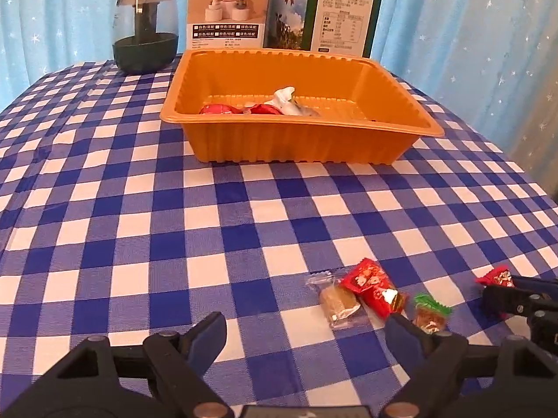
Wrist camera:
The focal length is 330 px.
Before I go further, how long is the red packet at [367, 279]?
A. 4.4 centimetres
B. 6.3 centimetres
A
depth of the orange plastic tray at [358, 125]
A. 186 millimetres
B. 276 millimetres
B
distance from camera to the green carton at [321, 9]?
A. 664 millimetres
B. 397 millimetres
B
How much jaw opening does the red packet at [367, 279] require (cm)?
2.3 centimetres
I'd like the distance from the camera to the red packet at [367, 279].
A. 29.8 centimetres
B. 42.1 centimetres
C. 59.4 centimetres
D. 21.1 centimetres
D
